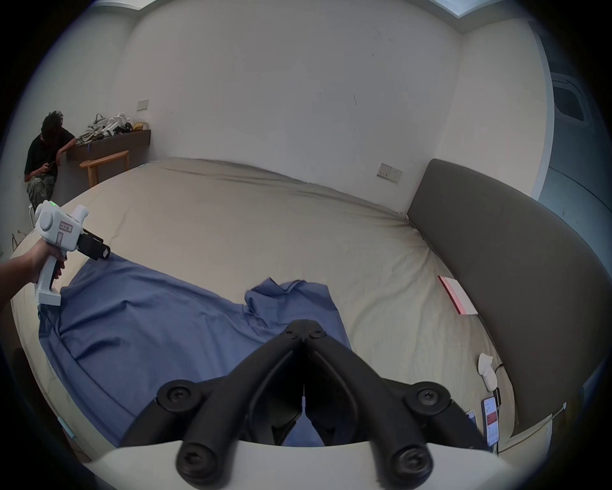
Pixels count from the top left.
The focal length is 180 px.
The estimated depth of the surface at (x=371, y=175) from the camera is 116.2 centimeters.
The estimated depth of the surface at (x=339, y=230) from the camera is 72.8 centimeters.
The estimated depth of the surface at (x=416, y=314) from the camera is 43.4 centimeters.
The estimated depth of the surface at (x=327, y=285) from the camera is 45.0 centimeters.
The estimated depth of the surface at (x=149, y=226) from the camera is 43.0 centimeters.
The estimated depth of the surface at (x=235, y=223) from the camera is 57.1 centimeters.
